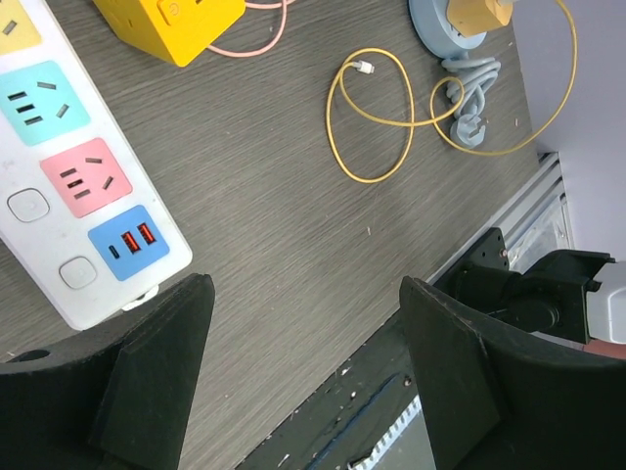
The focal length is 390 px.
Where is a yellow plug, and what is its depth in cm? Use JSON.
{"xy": [472, 17], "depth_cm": 35.7}
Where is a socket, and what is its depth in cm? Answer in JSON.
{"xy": [42, 107], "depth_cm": 19.2}
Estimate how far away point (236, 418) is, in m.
0.303
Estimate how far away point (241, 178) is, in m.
0.291
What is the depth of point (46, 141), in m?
0.194
